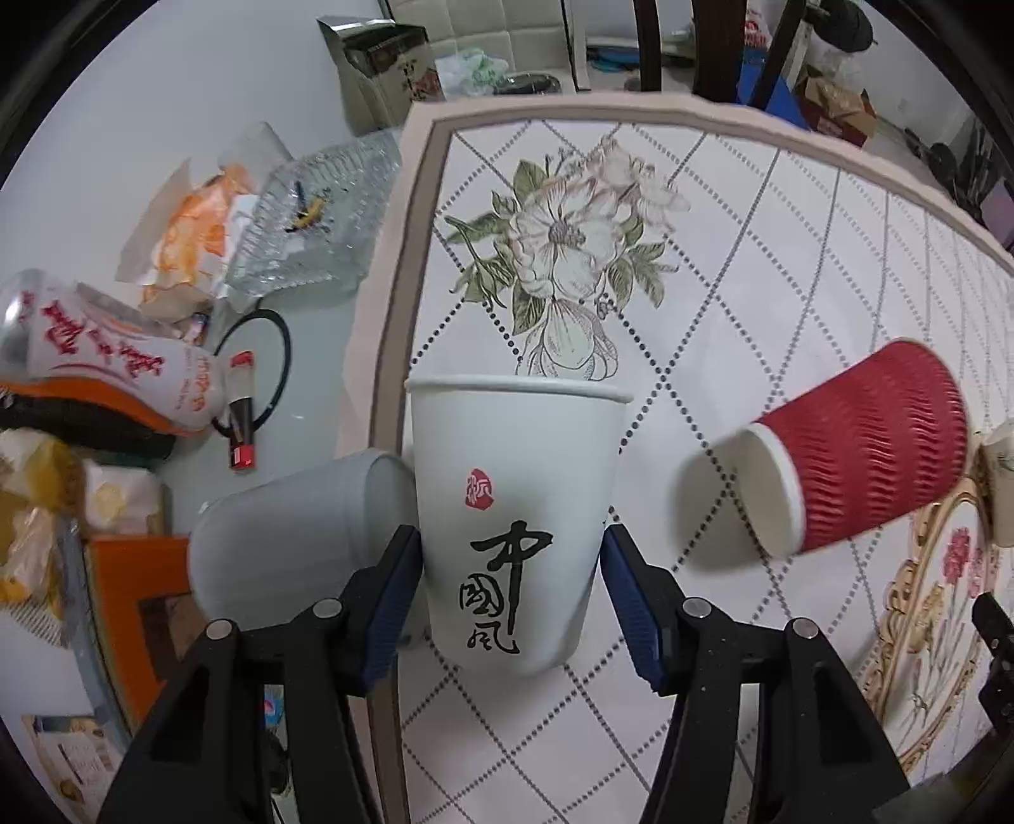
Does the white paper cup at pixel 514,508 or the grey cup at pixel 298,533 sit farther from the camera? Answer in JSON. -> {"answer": "grey cup"}
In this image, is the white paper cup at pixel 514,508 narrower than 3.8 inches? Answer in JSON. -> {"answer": true}
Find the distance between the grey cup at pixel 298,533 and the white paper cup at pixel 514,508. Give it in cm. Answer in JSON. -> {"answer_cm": 8.4}
